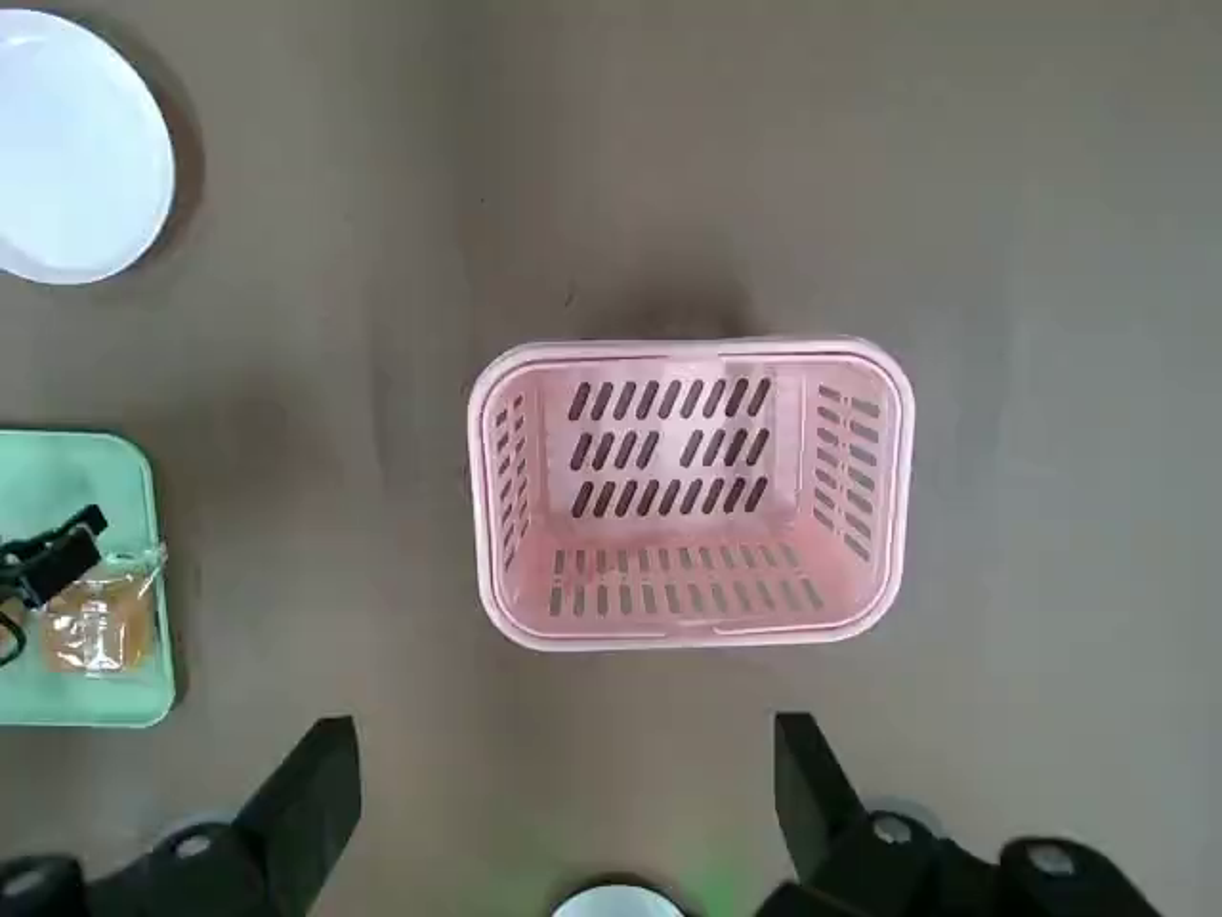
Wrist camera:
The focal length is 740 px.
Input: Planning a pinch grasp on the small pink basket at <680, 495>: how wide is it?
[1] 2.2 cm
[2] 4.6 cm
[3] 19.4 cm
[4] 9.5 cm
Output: [3] 19.4 cm
